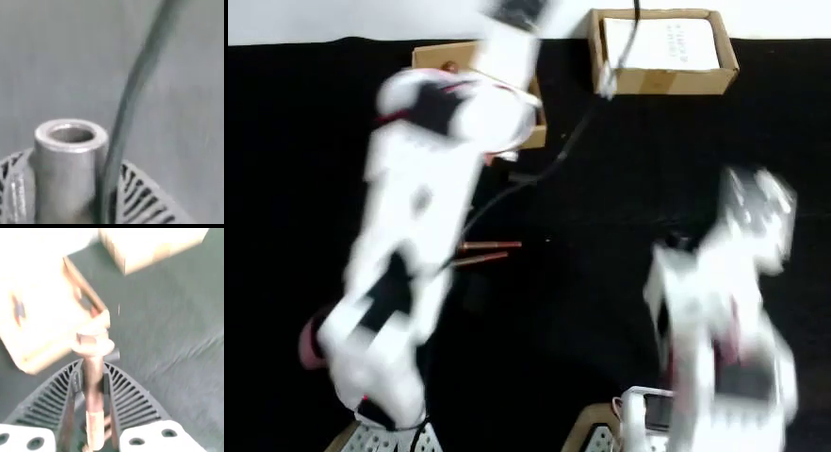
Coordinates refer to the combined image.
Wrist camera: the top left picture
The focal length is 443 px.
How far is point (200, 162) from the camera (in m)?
0.30
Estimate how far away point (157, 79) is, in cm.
33.0
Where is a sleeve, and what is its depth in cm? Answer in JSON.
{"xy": [66, 200], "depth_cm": 11.7}
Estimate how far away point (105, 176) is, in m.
0.12
